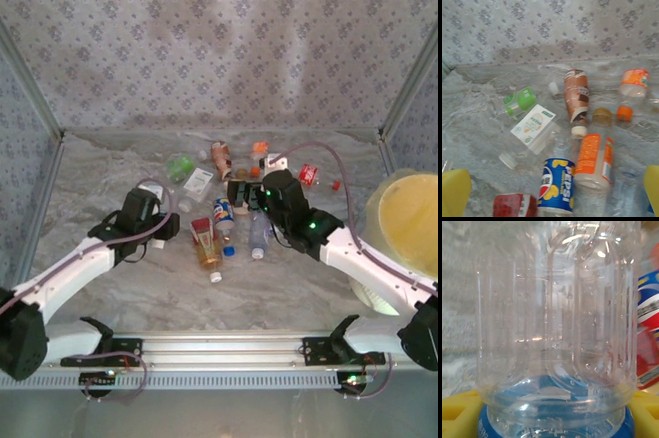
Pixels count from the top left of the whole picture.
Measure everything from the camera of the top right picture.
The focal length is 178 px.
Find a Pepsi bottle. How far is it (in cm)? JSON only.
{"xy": [557, 186], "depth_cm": 27.7}
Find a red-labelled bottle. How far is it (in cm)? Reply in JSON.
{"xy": [515, 206], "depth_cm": 26.9}
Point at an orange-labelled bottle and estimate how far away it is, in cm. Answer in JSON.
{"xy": [593, 161], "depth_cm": 28.3}
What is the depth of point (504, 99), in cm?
43.8
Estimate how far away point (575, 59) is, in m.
0.569
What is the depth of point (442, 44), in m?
0.666
